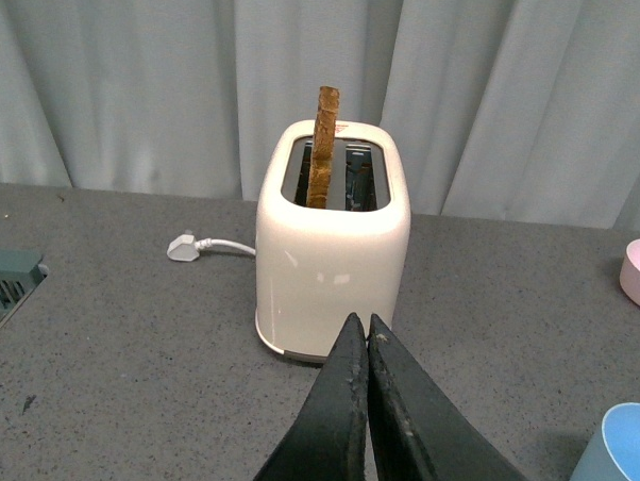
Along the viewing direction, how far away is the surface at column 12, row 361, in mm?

The depth is 391 millimetres.

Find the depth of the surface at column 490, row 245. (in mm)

I'd estimate 598 millimetres.

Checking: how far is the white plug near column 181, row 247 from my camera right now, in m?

0.52 metres, roughly.

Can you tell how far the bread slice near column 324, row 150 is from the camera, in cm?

Estimated at 31 centimetres.

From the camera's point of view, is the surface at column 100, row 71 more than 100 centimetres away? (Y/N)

N

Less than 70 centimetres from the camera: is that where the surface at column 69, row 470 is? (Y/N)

Y

